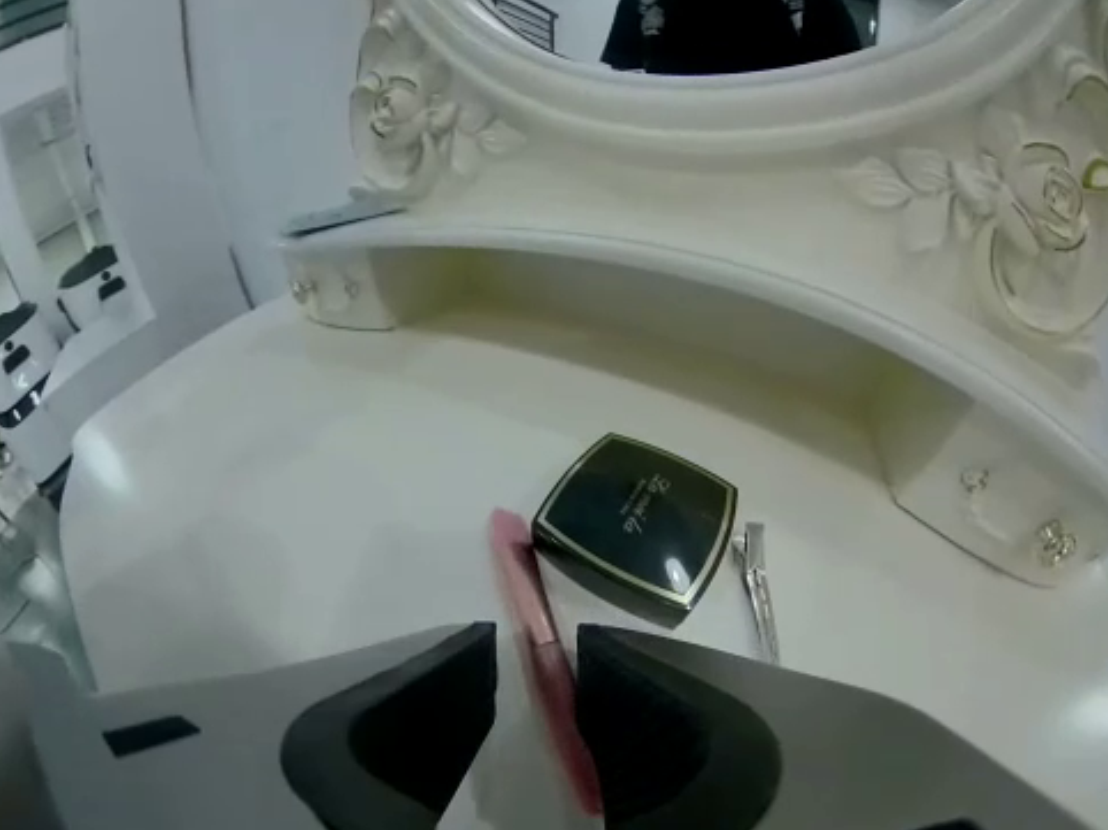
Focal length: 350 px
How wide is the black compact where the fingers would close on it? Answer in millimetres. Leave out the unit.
67
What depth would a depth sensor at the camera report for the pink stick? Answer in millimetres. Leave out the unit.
112
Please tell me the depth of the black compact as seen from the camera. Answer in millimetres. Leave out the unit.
122
